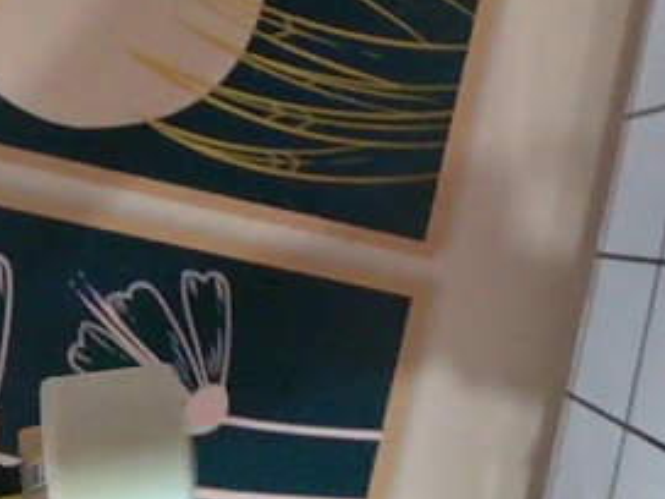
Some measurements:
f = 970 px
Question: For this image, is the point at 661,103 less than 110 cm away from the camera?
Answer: Yes

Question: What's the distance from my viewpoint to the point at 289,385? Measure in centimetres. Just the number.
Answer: 73.7

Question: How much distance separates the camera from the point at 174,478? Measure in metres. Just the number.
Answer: 0.129

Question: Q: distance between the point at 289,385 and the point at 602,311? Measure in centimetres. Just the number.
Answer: 24.1

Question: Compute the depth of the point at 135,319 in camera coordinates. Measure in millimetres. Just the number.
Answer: 727

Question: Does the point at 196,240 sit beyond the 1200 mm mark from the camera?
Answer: No

